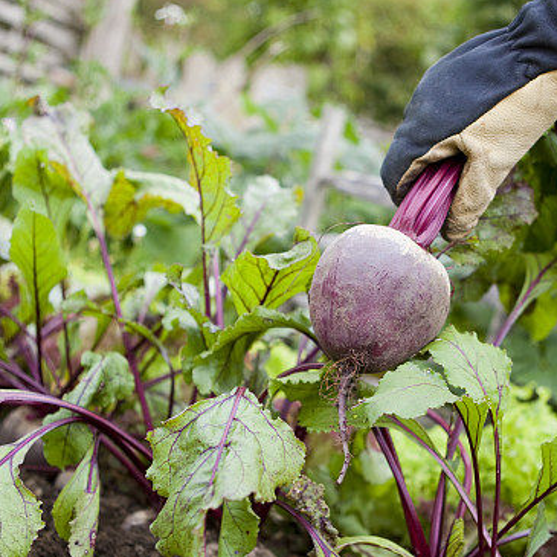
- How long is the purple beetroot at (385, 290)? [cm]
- It measures roughly 18.7 centimeters.
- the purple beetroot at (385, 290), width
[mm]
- Approximately 78 millimeters.
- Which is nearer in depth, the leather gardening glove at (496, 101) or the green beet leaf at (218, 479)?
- Looks like the green beet leaf.
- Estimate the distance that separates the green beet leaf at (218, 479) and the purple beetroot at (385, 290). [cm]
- It's about 13.7 centimeters.
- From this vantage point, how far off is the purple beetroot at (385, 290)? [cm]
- 54.5 centimeters from the camera.
